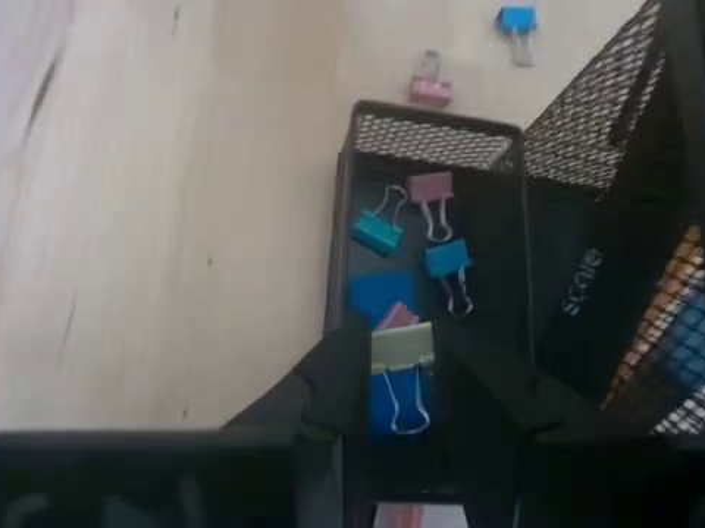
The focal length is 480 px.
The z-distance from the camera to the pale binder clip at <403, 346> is 9.9 centimeters.
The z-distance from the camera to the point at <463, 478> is 8.6 centimeters.
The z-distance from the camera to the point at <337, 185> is 16.1 centimeters.
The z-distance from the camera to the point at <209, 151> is 16.0 centimeters.
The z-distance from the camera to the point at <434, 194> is 16.3 centimeters.
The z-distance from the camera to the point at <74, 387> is 13.7 centimeters.
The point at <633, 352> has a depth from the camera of 9.8 centimeters.
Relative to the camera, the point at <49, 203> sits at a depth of 14.8 centimeters.
